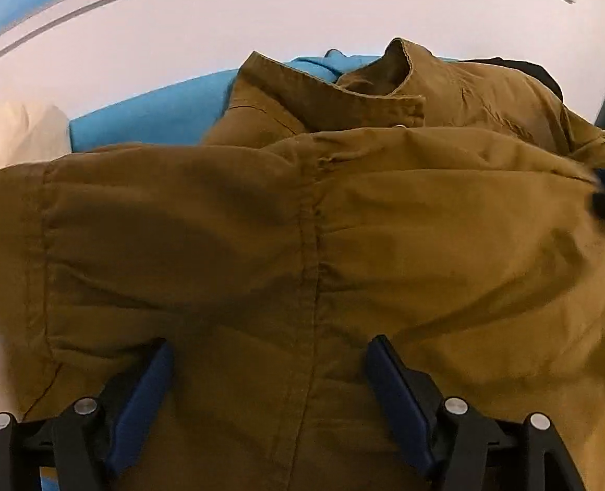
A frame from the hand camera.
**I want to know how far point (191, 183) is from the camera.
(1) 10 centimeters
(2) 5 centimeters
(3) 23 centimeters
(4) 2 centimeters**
1

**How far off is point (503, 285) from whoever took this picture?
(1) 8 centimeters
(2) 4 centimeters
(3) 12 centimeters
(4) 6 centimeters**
3

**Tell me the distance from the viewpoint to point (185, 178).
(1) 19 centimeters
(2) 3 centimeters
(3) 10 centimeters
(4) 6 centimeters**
3

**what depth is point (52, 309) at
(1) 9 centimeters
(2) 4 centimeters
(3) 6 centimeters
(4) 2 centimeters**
1

